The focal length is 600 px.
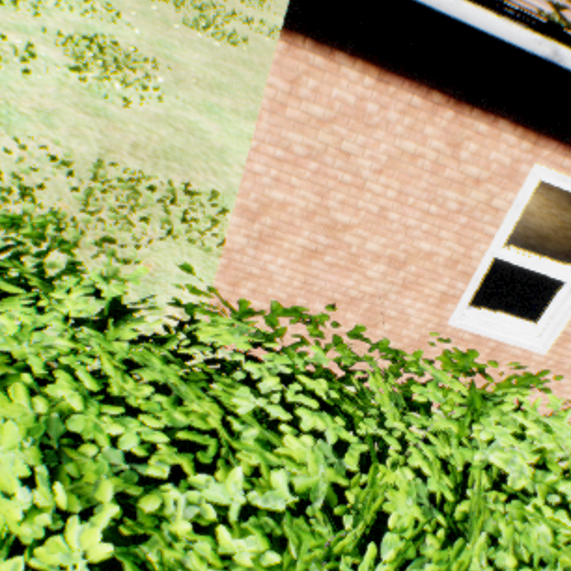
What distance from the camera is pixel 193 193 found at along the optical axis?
26.7 ft

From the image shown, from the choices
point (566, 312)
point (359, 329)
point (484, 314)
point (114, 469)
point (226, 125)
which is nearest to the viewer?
point (114, 469)

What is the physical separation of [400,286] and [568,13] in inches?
93.2

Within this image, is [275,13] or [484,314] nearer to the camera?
[484,314]

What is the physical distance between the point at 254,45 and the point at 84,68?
668cm

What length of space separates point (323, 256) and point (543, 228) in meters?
8.40

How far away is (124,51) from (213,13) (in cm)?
660

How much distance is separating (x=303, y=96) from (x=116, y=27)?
10.4m

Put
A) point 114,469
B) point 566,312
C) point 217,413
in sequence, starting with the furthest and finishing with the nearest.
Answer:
point 566,312, point 217,413, point 114,469

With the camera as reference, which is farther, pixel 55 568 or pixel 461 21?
pixel 461 21

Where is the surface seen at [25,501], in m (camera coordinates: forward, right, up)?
(1.45, -0.59, -0.51)

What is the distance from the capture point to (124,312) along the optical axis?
264cm

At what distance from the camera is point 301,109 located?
4.53 m

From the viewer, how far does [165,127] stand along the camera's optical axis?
9805mm

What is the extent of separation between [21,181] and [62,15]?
719 centimetres

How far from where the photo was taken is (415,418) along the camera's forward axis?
7.49 ft

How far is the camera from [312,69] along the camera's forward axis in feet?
14.4

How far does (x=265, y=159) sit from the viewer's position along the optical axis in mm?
4748

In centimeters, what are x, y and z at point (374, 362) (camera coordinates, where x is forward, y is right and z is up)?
(252, 39, -34)

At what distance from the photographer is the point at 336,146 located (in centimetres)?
463

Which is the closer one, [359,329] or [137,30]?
[359,329]

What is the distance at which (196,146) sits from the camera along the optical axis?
9583mm

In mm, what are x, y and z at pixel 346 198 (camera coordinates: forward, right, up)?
(4831, 515, 671)
